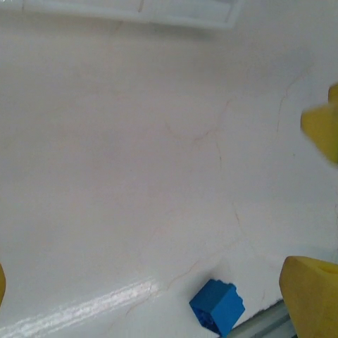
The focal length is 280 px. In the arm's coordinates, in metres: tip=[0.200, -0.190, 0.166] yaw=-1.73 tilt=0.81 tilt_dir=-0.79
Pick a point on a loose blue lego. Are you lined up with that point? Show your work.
Loose blue lego: at (218, 307)
Spot straight below the gripper: (42, 241)
Gap right in the picture ≈ 0.160 m
Gap up in the picture ≈ -0.067 m
Picture right, in the arm's axes = (cos(yaw), sin(yaw)) = (cos(-1.73), sin(-1.73)) = (-0.159, -0.987)
Picture up, in the arm's axes = (-sin(yaw), cos(yaw)) = (0.987, -0.159)
Move = gap right * picture right + gap up * picture up = 0.160 * (-0.159, -0.987) + (-0.067) * (0.987, -0.159) = (-0.092, -0.147) m
New position = tip + move = (0.200, -0.190) + (-0.092, -0.147) = (0.108, -0.337) m
Length of the move = sqrt((-0.092)^2 + (-0.147)^2) = 0.173 m
Lined up (within 0.02 m)? 0.173 >= 0.02, so no
